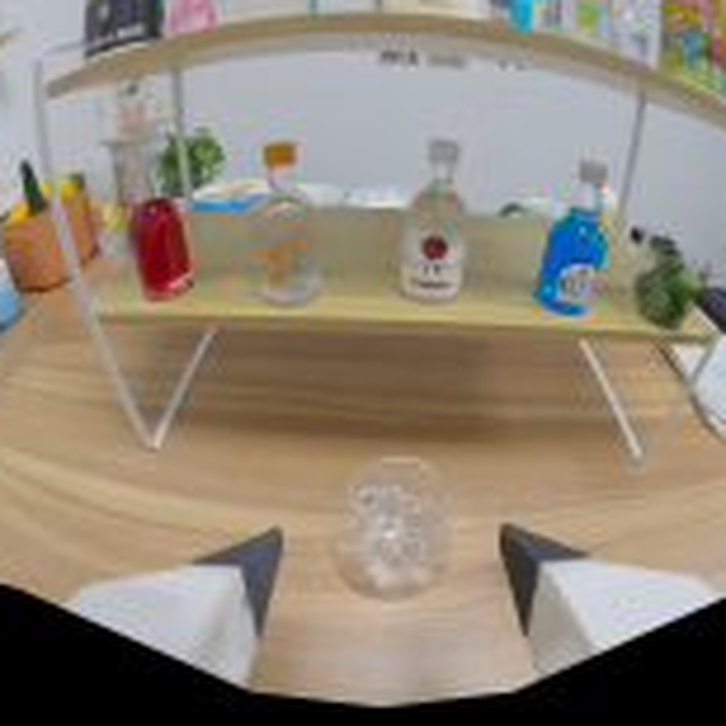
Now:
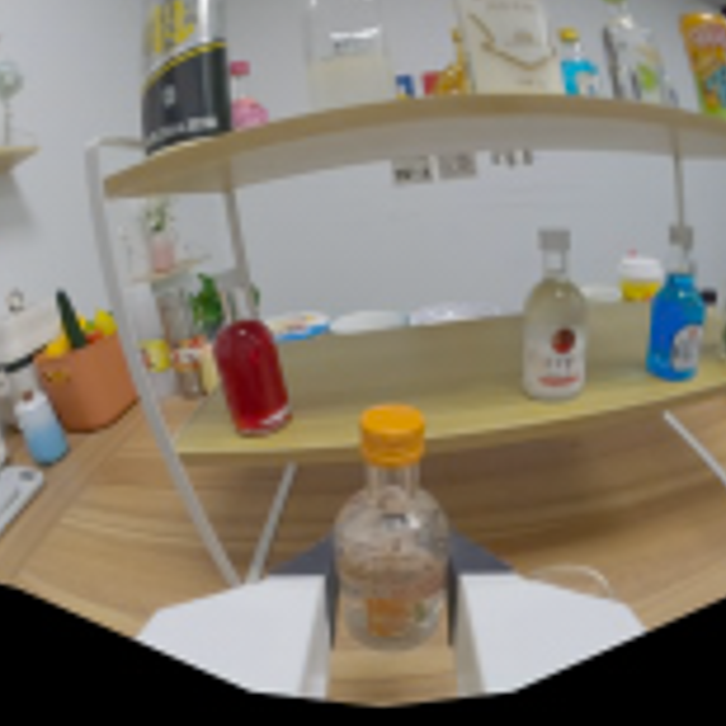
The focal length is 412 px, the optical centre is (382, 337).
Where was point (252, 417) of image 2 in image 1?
[157, 283]
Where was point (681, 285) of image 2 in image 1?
[582, 221]
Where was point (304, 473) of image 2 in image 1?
[222, 335]
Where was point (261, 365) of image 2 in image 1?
[167, 238]
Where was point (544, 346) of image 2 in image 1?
[415, 249]
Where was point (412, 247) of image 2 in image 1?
[387, 125]
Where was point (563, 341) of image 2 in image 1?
[435, 248]
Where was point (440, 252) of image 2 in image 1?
[415, 134]
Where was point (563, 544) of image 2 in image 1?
[440, 440]
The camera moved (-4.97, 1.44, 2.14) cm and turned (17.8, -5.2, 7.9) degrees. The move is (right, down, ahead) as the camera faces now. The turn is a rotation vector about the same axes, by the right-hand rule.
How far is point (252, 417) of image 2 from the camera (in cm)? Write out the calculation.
In image 1: (157, 283)
Lens distortion: too large to triangulate
Depth: about 23.5 cm
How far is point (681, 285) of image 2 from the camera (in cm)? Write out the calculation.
In image 1: (582, 221)
Lens distortion: too large to triangulate
Depth: about 20.6 cm
